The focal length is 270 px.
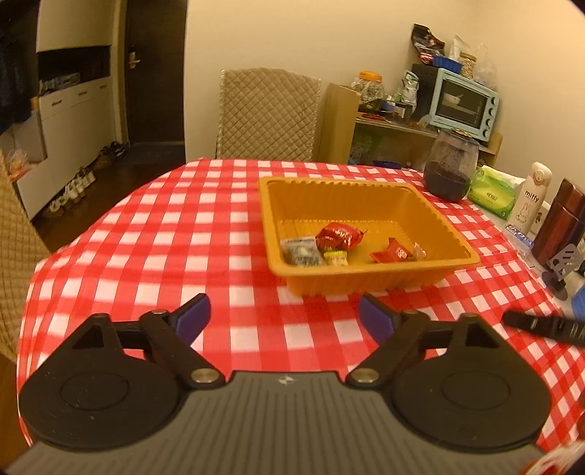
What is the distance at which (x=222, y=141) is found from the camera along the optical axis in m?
1.129

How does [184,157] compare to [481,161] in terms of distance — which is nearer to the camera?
[481,161]

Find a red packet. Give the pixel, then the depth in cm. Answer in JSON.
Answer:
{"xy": [393, 253], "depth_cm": 35.7}

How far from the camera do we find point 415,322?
8.6 centimetres

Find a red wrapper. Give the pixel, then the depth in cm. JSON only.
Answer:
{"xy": [340, 236], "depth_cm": 37.1}

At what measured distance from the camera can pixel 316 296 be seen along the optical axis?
31.4 cm

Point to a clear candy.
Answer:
(419, 251)

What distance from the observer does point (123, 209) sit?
1.384 ft

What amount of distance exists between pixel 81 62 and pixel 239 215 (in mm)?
2774

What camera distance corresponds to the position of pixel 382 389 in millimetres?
55

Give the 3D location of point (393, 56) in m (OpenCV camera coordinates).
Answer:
(0.590, -0.947, 1.175)

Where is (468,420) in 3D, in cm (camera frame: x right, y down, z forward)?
(3.8, 3.9, 3.6)

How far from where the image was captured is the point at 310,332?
273 millimetres

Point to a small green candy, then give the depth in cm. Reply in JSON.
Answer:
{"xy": [336, 258], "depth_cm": 35.7}

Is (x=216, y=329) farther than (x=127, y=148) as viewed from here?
No

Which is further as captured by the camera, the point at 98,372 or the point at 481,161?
the point at 481,161

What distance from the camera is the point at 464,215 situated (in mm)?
530

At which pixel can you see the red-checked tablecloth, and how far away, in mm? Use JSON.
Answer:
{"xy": [183, 249], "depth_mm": 355}

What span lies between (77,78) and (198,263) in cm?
273.8

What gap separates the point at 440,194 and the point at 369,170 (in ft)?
0.634

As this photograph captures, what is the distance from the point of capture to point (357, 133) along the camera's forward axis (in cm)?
139.3

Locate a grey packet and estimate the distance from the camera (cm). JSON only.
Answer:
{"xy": [302, 250], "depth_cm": 34.3}

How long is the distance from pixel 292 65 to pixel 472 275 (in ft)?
4.097
